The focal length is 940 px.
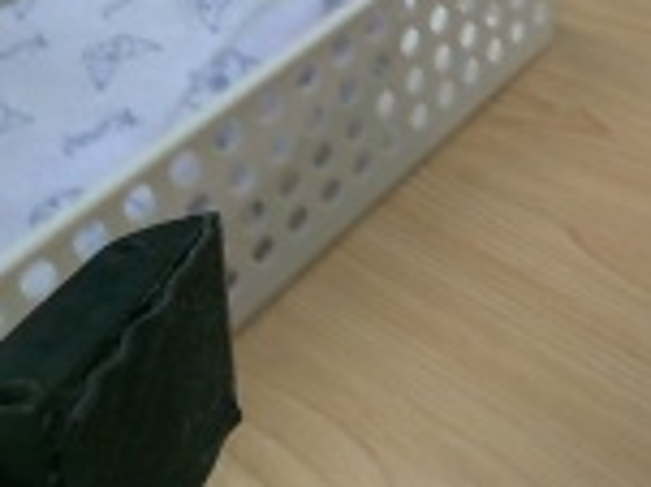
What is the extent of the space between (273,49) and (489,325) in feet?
0.402

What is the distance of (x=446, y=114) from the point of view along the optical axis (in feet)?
1.076

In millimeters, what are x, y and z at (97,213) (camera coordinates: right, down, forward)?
(-51, -7, 230)

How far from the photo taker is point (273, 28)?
0.333 meters

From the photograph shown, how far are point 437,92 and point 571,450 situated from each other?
0.132m

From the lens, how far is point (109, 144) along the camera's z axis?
0.328 meters

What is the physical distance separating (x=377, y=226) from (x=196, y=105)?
0.074 m

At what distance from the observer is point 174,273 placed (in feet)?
0.288

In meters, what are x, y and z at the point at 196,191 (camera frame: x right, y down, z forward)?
(-0.032, -0.014, 0.251)

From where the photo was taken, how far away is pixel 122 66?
356 mm

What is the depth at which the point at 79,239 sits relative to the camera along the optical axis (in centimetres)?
23.2

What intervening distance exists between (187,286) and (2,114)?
0.279 meters

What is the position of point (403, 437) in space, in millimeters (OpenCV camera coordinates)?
(22, 53, 260)

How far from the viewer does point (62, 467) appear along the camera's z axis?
0.068 metres

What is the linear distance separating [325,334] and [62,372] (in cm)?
22.2

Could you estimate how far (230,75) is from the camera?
32.4 centimetres

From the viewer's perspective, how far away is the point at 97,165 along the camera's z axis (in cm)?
32.2
